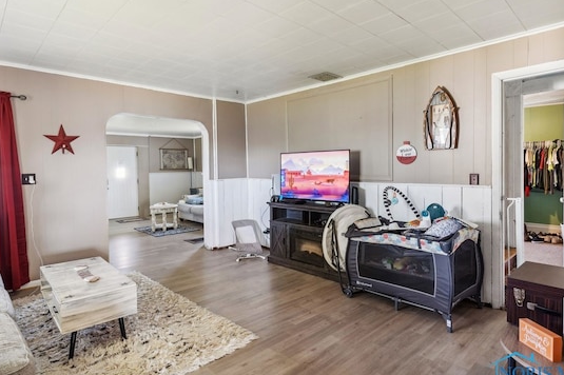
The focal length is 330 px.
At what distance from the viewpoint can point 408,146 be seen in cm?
371

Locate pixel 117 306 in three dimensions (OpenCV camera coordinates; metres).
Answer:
(-1.23, 0.88, 2.45)

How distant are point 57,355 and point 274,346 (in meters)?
1.54

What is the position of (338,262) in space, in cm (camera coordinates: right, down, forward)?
(60, 81, 361)

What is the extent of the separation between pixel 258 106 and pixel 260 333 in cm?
380

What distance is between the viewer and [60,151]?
149 inches

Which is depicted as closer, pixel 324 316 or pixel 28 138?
pixel 324 316

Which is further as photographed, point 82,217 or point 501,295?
point 82,217

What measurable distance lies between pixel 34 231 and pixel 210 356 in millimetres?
2712

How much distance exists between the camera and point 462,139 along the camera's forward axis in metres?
3.32

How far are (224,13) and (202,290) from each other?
2.74 metres

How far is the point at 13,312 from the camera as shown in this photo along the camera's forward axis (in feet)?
7.50

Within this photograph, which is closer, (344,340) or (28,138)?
(344,340)

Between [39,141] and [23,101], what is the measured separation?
456mm

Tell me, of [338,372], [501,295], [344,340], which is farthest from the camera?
[501,295]

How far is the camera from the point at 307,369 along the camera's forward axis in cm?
222

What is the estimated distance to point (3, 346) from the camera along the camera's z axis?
173 cm

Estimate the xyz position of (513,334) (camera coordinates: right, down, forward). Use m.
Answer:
(1.05, 0.66, 1.56)

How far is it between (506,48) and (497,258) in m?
1.91

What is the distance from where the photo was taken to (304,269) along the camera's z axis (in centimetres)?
424

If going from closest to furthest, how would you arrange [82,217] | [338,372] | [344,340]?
1. [338,372]
2. [344,340]
3. [82,217]

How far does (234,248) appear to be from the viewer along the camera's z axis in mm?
5490

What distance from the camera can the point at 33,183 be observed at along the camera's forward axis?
3613 mm
